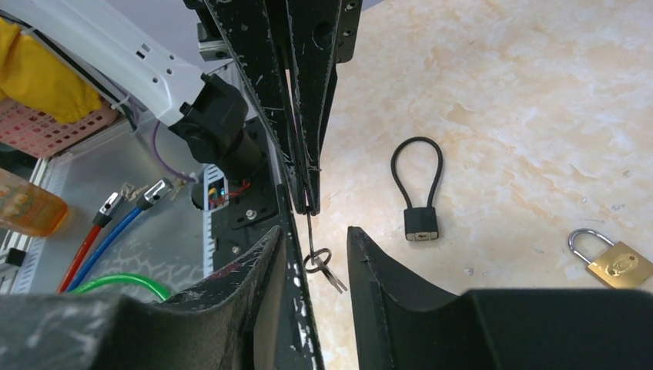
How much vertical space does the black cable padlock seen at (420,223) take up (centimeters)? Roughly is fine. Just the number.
2
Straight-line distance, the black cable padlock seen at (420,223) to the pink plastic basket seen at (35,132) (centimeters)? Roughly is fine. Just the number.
80
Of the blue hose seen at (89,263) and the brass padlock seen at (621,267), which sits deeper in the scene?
blue hose
